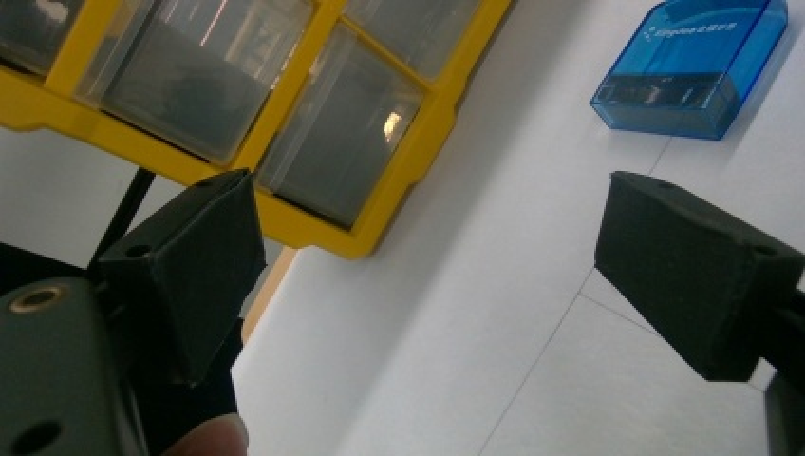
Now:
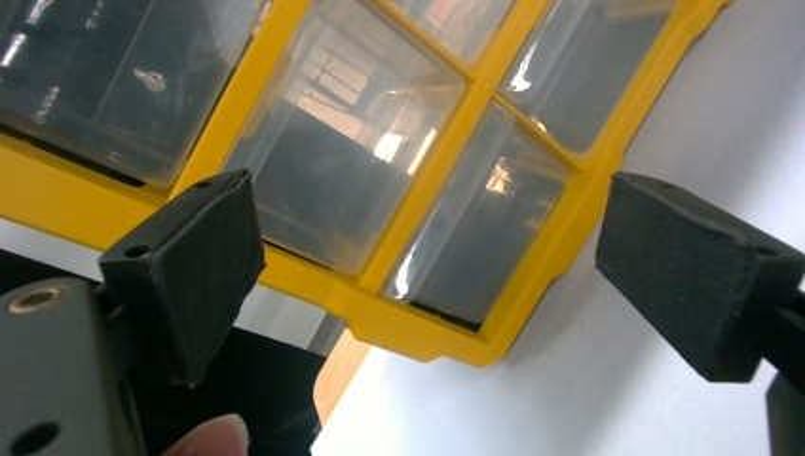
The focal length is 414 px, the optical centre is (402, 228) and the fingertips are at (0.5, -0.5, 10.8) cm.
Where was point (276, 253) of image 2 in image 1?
[147, 137]
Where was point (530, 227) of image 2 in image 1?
[389, 138]
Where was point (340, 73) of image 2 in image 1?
out of view
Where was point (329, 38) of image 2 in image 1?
out of view
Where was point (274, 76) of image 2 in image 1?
out of view
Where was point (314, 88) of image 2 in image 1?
out of view
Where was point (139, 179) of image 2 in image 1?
[26, 68]
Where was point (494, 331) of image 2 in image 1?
[360, 227]
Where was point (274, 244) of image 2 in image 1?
[143, 129]
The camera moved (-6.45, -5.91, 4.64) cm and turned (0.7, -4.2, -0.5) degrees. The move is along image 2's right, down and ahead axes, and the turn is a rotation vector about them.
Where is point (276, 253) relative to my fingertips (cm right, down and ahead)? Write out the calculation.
Same point in image 1: (147, 137)
Lens distortion: small
With the camera's turn undone = (147, 137) rotated by (-0.7, 4.2, 0.5) degrees = (188, 144)
Disparity in y = 144 - 253 = -109 px
Pixels from centre = 144 - 228 = -84 px
Depth = (focal length * move down - pixels from centre * move ahead) / disparity = (414 * (-5.91) - (-84) * 4.64) / (-109) = (-2446.74 - (-389.76)) / (-109) = -2056.98 / (-109) = 18.9 cm
Right of the camera = (x - centre x) * depth / focal length = (276 - 402) * 18.9 / 414 = -5.8 cm
Down from the camera = (y - centre y) * depth / focal length = (253 - 228) * 18.9 / 414 = 1.1 cm
From the fingertips = (right, down, depth) - fingertips = (-5.8, 1.1, 18.9) - (0.5, -0.5, 10.8) = (-6.3, 1.6, 8.1) cm
Between the fingers? no
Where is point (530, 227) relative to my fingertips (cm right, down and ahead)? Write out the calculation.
Same point in image 1: (389, 138)
Lens distortion: small
With the camera's turn undone = (389, 138) rotated by (-0.7, 4.2, 0.5) degrees = (420, 143)
Disparity in x = 420 - 530 = -110 px
Pixels from centre = 420 - 402 = 18 px
Depth = (focal length * move right - pixels from centre * move ahead) / disparity = (414 * (-6.45) - 18 * 4.64) / (-110) = (-2670.3 - 83.52) / (-110) = -2753.82 / (-110) = 25.0 cm
Right of the camera = (x - centre x) * depth / focal length = (530 - 402) * 25.0 / 414 = 7.7 cm
Down from the camera = (y - centre y) * depth / focal length = (227 - 228) * 25.0 / 414 = -0.1 cm
From the fingertips = (right, down, depth) - fingertips = (7.7, -0.1, 25.0) - (0.5, -0.5, 10.8) = (7.2, 0.4, 14.2) cm
Between the fingers? no
